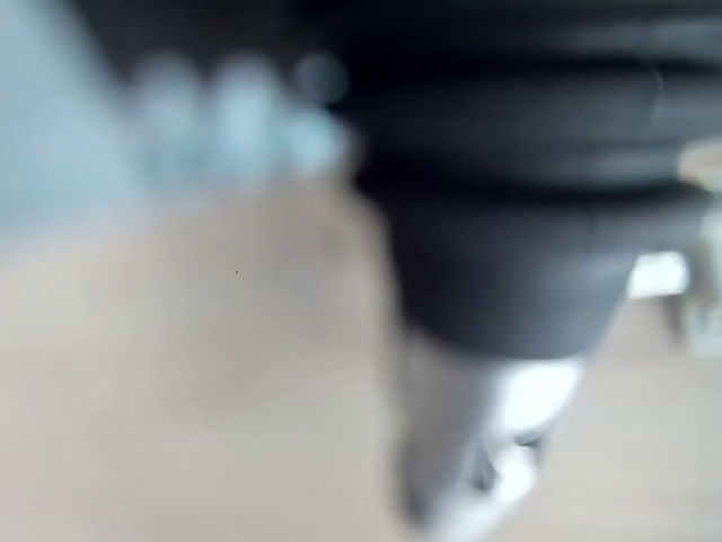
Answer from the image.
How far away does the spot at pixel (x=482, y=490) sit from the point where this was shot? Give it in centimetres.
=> 8.8
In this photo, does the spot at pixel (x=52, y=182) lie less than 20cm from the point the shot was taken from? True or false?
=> true
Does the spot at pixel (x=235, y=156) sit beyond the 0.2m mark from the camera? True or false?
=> false
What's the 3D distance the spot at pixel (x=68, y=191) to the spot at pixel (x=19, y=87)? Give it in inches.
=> 3.0
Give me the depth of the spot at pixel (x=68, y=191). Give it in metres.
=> 0.128
